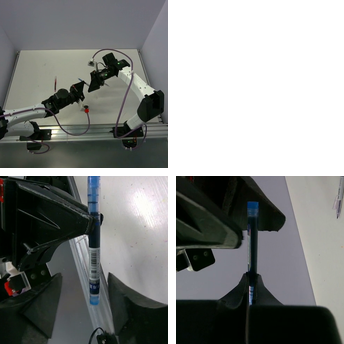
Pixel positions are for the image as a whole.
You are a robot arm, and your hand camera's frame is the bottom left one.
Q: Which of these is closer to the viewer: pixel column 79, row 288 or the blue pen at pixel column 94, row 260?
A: the blue pen at pixel column 94, row 260
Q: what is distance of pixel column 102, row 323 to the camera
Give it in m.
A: 0.41 m
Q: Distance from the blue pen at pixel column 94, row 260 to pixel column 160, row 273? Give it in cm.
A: 24 cm
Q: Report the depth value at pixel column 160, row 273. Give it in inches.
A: 11 in
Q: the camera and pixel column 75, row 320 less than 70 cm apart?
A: yep
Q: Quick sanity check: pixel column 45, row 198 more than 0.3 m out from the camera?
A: nope
